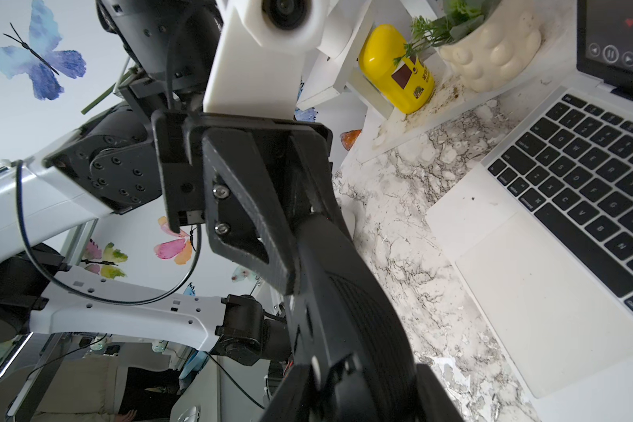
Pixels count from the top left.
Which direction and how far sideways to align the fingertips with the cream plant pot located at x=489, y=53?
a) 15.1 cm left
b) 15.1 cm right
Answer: b
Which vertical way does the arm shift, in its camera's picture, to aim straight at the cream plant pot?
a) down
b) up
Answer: b
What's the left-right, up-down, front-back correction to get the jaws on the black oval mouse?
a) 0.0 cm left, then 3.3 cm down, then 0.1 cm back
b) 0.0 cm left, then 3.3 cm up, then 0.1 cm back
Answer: b
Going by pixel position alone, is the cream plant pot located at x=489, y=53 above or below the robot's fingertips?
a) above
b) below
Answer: a
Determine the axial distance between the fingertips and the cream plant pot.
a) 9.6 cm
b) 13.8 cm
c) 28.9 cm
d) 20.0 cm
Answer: c
